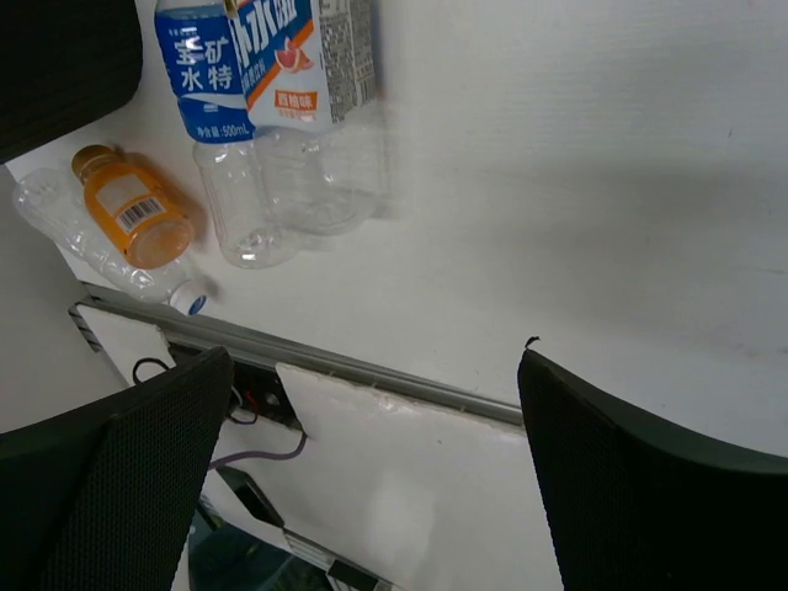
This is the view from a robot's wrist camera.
A rope from the camera is just long enough to reach the blue-labelled bottle seen at (x=192, y=30). Would it reach the orange bottle seen at (x=127, y=202) too?
(A) no
(B) yes
A
If a depth map placed the blue-labelled bottle seen at (x=192, y=30) at the distance where the orange bottle seen at (x=127, y=202) really is, would the mapped distance for the blue-labelled bottle seen at (x=192, y=30) be too low or too high?
(A) too low
(B) too high
B
